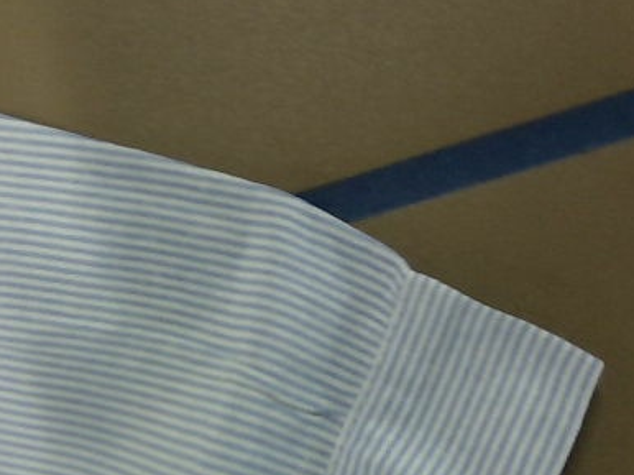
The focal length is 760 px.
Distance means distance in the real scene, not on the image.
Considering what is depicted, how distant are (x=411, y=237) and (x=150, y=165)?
63 millimetres

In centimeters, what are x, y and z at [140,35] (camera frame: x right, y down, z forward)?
(-4.2, -4.8, 18.3)

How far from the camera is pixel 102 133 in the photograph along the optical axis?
0.601 feet

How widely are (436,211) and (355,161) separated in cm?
2.2

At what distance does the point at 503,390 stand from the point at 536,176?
0.05 meters

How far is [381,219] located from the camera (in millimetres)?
175

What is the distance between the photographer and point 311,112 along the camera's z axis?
178 millimetres

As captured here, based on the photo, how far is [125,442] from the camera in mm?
172

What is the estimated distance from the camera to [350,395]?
17.0 cm

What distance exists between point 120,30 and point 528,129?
0.320ft

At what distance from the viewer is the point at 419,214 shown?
0.572ft

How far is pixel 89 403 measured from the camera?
0.17 metres

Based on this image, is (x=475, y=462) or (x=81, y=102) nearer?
(x=475, y=462)

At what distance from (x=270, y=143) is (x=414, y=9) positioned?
4.5 cm

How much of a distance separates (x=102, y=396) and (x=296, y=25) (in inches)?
3.83

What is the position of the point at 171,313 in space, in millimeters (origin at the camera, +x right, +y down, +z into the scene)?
(-34, 17, 174)

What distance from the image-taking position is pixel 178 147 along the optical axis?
0.594 ft

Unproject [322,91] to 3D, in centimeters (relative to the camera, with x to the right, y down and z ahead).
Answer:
(0.1, -3.4, 17.8)

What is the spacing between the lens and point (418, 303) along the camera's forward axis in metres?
0.17
